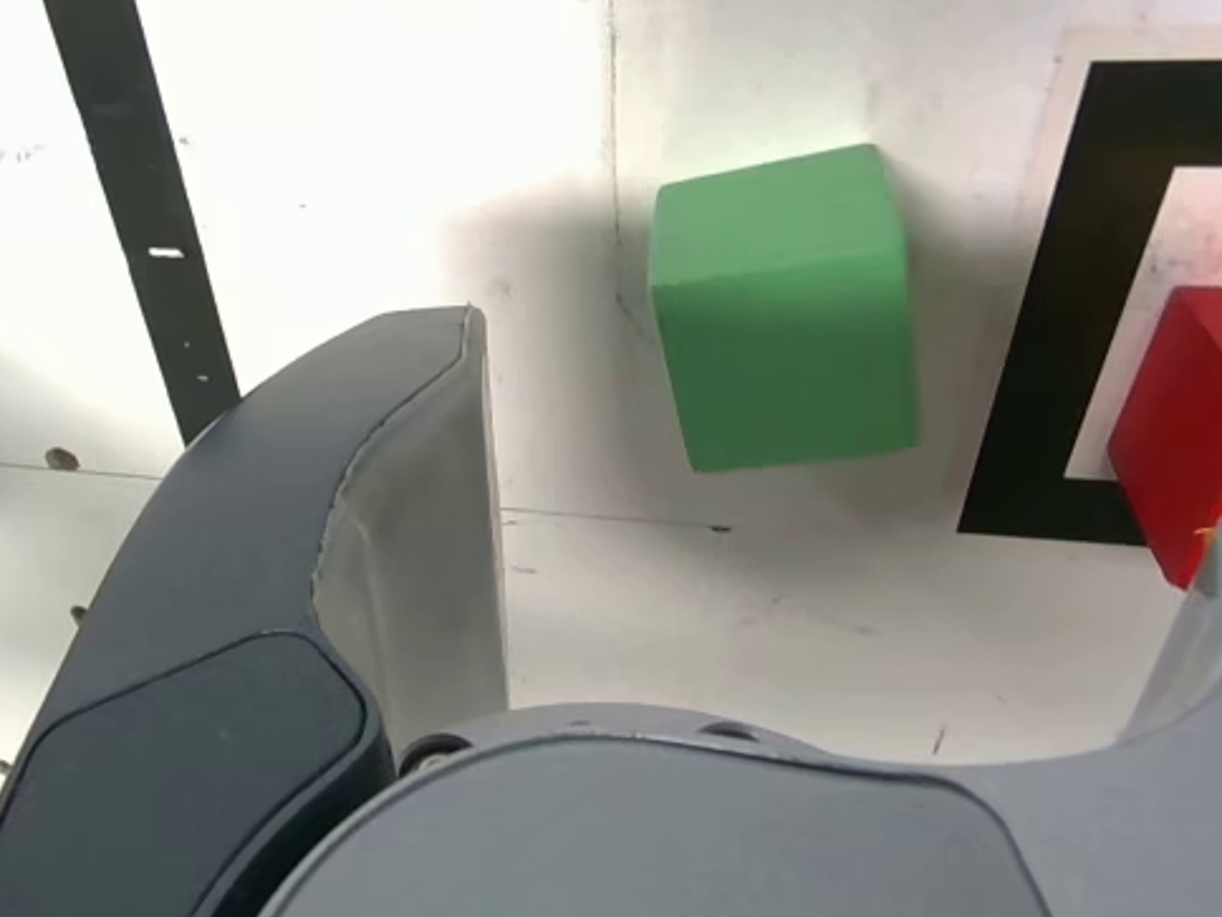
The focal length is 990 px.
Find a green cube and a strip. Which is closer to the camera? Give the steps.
Green cube: pixel (783, 306), depth ~ 15.6 cm
Strip: pixel (130, 155), depth ~ 21.0 cm
Depths: 15.6 < 21.0
Answer: green cube
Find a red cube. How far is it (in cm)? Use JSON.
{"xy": [1210, 420], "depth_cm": 16.5}
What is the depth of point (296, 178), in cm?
20.5
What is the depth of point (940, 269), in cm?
18.9
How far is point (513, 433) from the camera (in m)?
0.23
